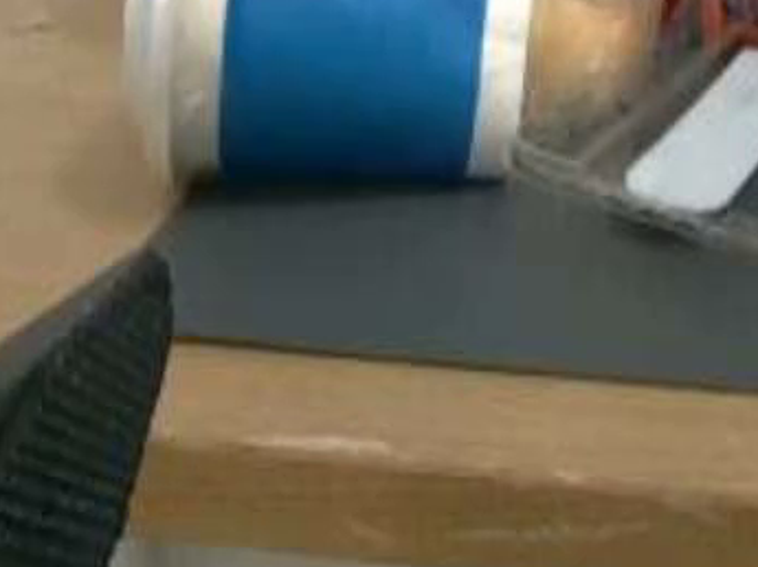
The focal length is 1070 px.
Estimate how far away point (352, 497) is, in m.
0.232
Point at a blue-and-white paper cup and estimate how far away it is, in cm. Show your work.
Pixel: (308, 40)
Opposite edges: (126, 6), (530, 6)
Size in the image = 530 - 126 = 404 px
Actual size ~ 11.9 cm
Depth = focal length * actual size / size in the image = 1070 * 11.9 / 404 = 31.5 cm
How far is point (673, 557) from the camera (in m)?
0.227
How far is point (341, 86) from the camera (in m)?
0.318
